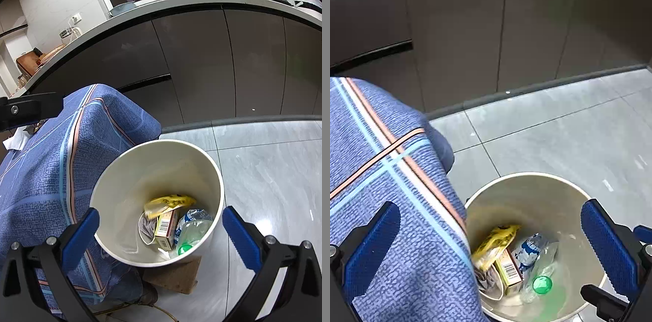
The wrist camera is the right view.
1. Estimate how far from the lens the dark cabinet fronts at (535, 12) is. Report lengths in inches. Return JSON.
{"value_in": 28.1}
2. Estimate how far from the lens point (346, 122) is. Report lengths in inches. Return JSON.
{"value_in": 8.0}
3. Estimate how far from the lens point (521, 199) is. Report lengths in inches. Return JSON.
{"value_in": 13.4}
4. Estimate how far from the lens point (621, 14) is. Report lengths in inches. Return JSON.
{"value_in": 33.4}
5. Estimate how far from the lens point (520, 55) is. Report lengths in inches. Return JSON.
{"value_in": 34.0}
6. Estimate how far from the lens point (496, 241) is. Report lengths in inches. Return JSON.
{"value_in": 15.2}
